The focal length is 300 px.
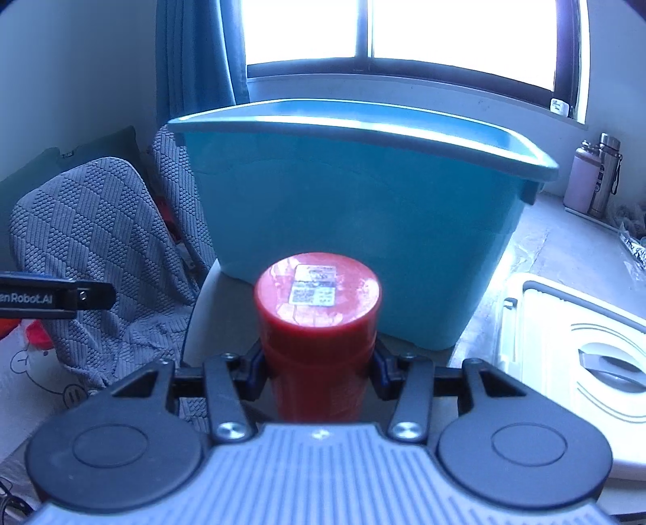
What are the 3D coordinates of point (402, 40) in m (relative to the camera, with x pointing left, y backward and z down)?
(-0.286, -0.795, -0.811)

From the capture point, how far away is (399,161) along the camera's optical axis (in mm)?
159

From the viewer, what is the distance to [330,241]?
0.221m

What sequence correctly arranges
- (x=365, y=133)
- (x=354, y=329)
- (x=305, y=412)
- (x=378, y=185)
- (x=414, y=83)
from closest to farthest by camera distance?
(x=354, y=329)
(x=305, y=412)
(x=365, y=133)
(x=378, y=185)
(x=414, y=83)

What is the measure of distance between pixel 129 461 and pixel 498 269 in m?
0.414

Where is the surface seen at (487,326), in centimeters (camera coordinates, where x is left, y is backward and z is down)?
(-16.8, -26.6, 5.6)

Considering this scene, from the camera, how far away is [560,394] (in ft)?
0.582

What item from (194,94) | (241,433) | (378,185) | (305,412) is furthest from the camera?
(194,94)

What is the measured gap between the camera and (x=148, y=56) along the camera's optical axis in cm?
97.0

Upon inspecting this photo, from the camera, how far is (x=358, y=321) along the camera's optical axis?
9.0cm

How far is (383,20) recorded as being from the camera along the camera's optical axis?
30.30 inches

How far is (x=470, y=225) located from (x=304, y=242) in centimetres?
12.5

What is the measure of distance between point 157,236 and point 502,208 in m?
0.735

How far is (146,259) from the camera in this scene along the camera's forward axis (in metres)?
0.655

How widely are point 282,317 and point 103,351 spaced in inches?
27.86

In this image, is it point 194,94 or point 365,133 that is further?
point 194,94

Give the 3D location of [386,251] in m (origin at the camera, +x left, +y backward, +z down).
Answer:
(-0.045, -0.203, -0.013)

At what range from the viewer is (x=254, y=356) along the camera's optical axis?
10.6 cm

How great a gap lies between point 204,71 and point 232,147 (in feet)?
3.169

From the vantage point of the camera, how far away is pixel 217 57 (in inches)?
32.13

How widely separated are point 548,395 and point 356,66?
42.20 inches

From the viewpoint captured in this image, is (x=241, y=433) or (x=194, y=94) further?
(x=194, y=94)

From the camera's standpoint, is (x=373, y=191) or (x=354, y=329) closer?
(x=354, y=329)
